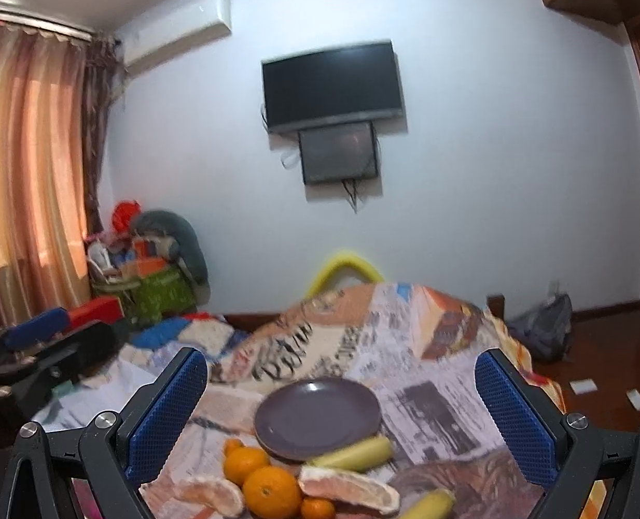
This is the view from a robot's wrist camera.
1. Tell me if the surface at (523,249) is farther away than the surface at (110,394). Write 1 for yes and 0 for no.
1
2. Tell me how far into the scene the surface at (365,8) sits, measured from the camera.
4.6 ft
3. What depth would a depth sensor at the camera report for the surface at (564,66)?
4.0 ft
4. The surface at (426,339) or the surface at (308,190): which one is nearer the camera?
The surface at (426,339)
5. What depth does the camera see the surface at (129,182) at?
6.4 ft
